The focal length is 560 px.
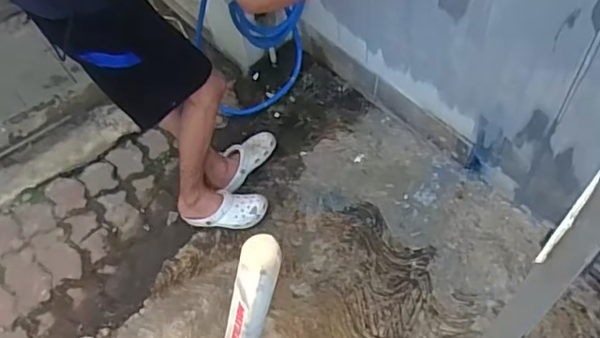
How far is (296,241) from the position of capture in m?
1.739

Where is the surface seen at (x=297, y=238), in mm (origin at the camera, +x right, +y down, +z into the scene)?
(-6, 219, 1746)

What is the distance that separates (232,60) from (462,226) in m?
1.044

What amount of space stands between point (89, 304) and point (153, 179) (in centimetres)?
46.2

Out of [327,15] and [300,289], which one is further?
[327,15]

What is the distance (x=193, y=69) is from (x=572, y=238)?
1.177 meters

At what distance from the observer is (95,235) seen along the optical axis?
5.918ft

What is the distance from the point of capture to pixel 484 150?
1.703 metres

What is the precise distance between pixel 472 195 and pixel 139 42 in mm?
1085

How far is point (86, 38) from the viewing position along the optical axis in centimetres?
120.2

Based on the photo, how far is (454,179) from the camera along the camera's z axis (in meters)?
1.813

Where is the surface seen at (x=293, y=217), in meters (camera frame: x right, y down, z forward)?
(-0.019, 0.158, 1.786)

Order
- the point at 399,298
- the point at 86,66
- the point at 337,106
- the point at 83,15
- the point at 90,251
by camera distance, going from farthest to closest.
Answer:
the point at 337,106, the point at 90,251, the point at 399,298, the point at 86,66, the point at 83,15

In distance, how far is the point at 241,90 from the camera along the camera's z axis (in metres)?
2.110

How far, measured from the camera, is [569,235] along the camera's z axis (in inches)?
12.67

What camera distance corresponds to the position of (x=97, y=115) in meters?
2.032

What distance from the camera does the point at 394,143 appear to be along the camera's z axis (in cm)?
191.3

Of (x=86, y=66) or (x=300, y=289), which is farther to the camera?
(x=300, y=289)

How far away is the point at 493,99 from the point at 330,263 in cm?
66.2

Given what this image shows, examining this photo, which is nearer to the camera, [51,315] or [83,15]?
[83,15]

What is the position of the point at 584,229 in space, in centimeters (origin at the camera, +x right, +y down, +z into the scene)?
(16.1, 3.5, 31.5)

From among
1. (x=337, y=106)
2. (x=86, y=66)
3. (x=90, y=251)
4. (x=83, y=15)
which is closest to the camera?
(x=83, y=15)

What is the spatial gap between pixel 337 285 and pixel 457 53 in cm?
74.1
